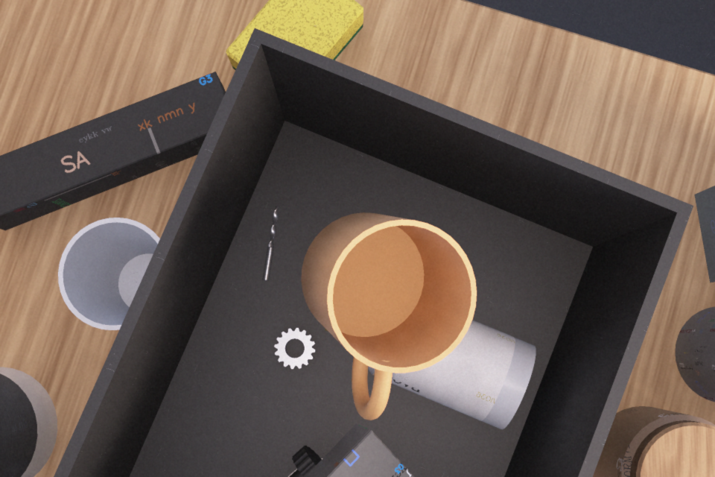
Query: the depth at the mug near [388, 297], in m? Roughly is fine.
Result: 0.56 metres
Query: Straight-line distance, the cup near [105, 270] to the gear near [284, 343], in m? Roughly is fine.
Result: 0.14 metres
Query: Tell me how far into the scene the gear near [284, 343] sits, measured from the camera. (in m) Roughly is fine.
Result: 0.61 metres
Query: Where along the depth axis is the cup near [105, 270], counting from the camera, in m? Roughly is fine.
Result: 0.60 metres
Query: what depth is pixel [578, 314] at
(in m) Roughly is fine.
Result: 0.60 metres
